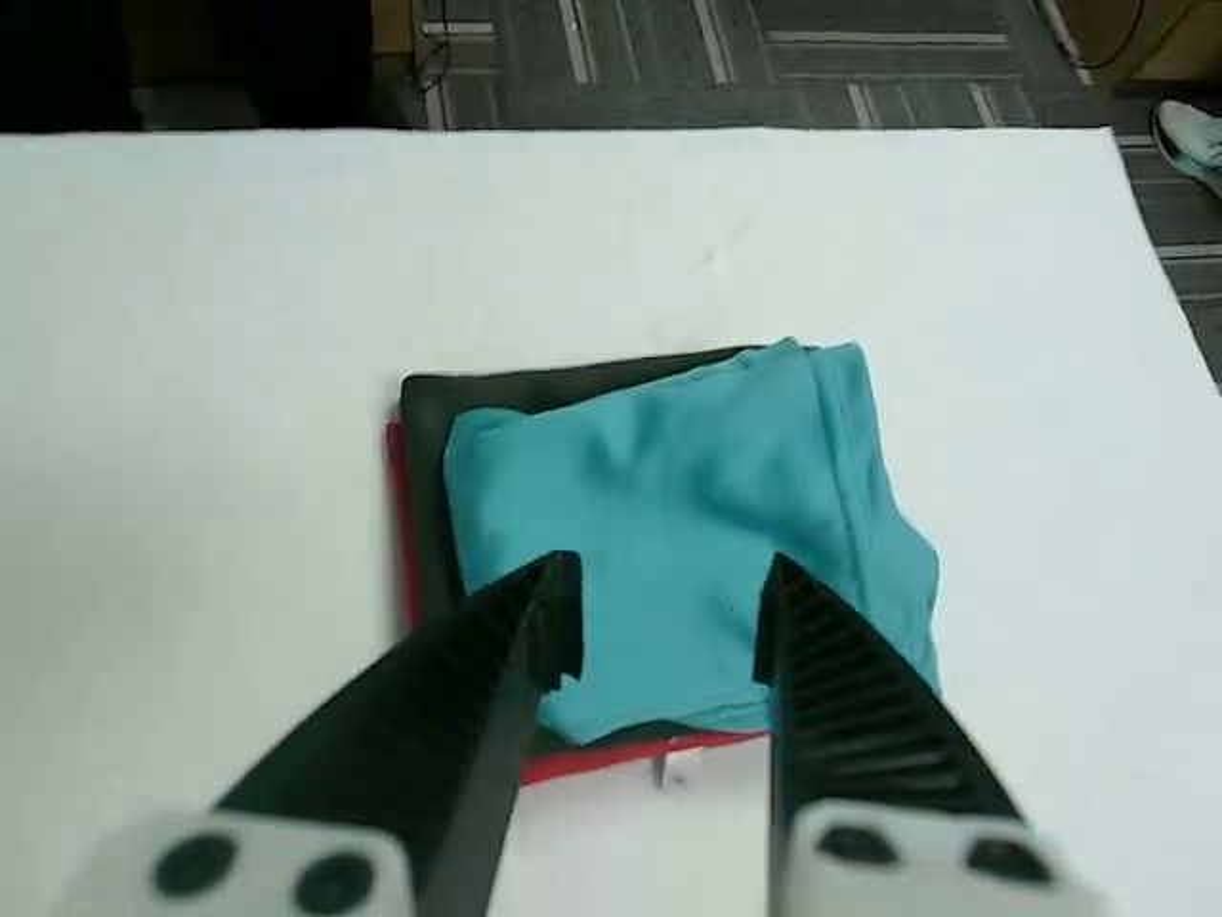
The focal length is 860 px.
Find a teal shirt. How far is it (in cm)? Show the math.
Location: (669, 480)
Endpoints: (657, 378), (735, 731)
Span in the image = √((735 - 657)² + (731 - 378)²) = 362 px
Physical span ≈ 12.4 cm
Depth = focal length · physical span / span in the image = 860 · 12.4 / 362 = 29.5 cm
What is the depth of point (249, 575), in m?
0.327
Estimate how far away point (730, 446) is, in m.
0.298
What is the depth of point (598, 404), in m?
0.306
